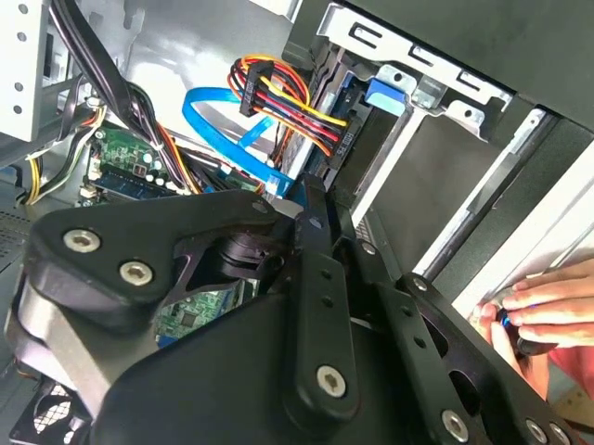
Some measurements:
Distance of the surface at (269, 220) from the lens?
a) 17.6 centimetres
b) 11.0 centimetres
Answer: b
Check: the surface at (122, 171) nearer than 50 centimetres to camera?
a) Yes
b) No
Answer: a
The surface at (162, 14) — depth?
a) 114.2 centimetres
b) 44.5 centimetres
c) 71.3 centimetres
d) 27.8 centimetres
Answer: d
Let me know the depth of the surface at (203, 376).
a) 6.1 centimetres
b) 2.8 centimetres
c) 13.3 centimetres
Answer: a
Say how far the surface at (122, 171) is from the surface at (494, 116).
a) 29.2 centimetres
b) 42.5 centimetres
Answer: a
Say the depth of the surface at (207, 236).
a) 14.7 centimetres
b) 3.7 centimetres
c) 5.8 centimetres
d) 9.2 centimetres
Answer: d
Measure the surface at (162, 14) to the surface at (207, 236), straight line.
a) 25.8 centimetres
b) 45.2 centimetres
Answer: a
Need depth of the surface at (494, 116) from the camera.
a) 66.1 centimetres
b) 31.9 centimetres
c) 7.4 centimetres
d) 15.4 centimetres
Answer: d
